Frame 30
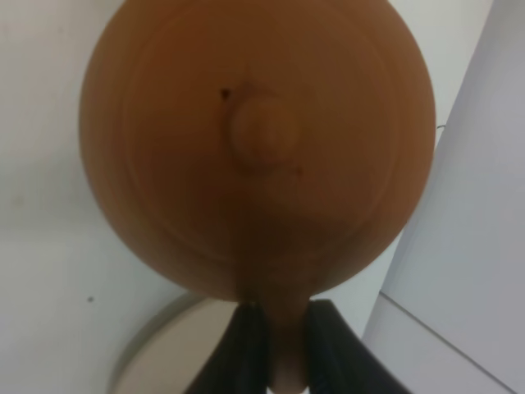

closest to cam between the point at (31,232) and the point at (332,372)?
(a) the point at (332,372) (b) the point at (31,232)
a
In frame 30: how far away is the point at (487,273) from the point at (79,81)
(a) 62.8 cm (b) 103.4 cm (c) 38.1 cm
c
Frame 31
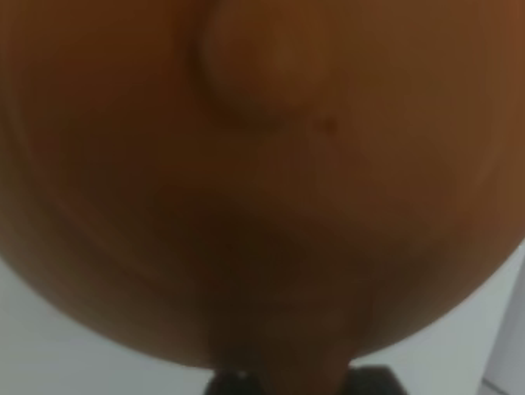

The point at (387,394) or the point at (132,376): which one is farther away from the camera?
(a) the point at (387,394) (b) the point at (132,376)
b
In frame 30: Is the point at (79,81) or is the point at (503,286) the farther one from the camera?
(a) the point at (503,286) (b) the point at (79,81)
a
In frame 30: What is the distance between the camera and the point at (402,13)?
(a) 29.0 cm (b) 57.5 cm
a
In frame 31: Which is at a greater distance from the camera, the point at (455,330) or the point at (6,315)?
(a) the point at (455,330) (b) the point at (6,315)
a
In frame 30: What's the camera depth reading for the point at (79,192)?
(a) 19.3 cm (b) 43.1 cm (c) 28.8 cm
a
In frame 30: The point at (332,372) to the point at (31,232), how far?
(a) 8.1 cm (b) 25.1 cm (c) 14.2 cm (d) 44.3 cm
c
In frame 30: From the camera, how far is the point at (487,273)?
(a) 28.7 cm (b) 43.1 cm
b
